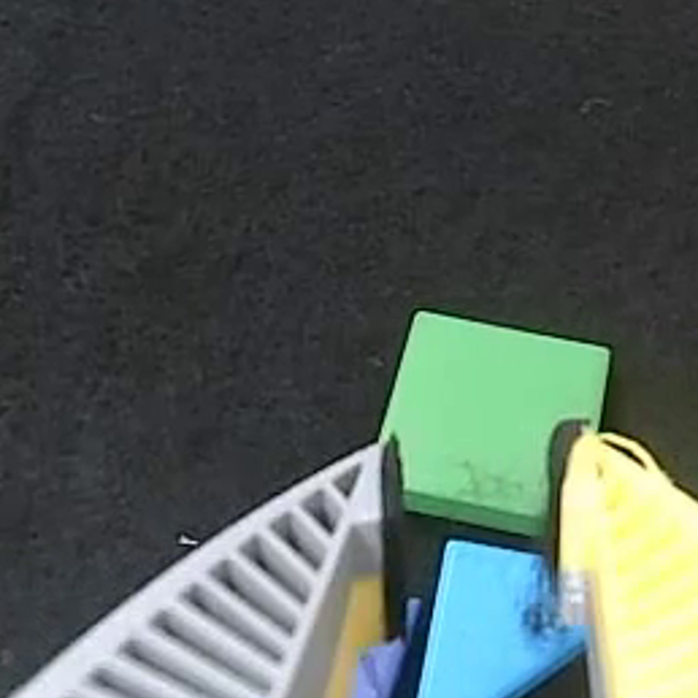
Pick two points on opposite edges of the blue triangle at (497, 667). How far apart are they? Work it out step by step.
Physical span ≈ 1.8 cm
Edge pixels: (426, 653), (551, 678)
Span in the image = √((551 − 426)² + (678 − 653)²) = 127 px
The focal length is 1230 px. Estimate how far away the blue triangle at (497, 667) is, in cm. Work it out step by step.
Distance = focal length × physical span ÷ span in the image = 1230 × 1.8 ÷ 127 = 17.4 cm
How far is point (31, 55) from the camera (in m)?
0.256
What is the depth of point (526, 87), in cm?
25.9
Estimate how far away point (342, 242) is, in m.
0.232
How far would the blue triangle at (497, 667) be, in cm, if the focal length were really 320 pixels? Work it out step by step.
Distance = focal length × physical span ÷ span in the image = 320 × 1.8 ÷ 127 = 4.5 cm
